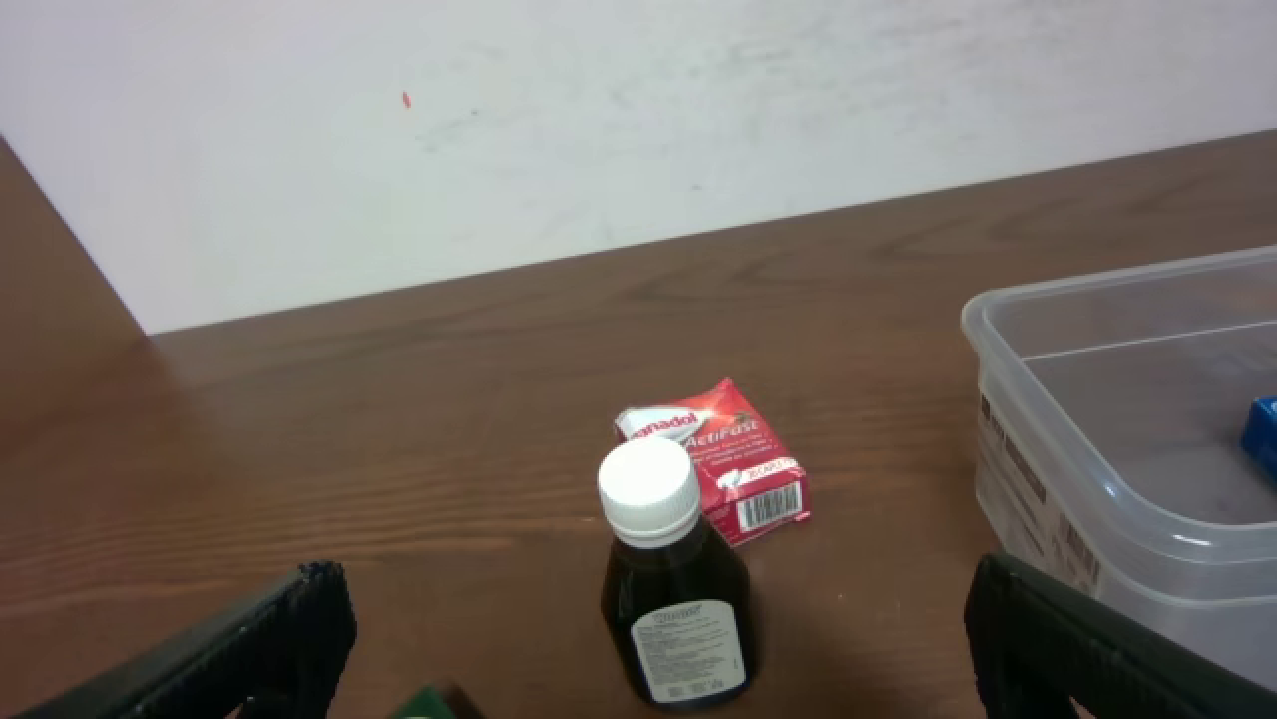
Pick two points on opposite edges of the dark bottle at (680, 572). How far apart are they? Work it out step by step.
Actual size ≈ 4.7 cm
Edge pixels: (606, 580), (743, 566)
Apparent size = √((743 − 606)² + (580 − 566)²) = 138 px
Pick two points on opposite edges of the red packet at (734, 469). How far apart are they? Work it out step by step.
Actual size ≈ 8.5 cm
Edge pixels: (668, 403), (787, 522)
Apparent size = √((787 − 668)² + (522 − 403)²) = 168 px
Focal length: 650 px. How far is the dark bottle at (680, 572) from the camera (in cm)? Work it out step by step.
Depth = focal length × actual size ÷ apparent size = 650 × 4.7 ÷ 138 = 22.1 cm
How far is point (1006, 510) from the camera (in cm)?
25.8
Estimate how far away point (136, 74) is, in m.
0.53
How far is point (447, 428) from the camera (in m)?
0.43
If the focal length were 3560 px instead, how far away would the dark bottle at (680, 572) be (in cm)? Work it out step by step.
Depth = focal length × actual size ÷ apparent size = 3560 × 4.7 ÷ 138 = 121.2 cm
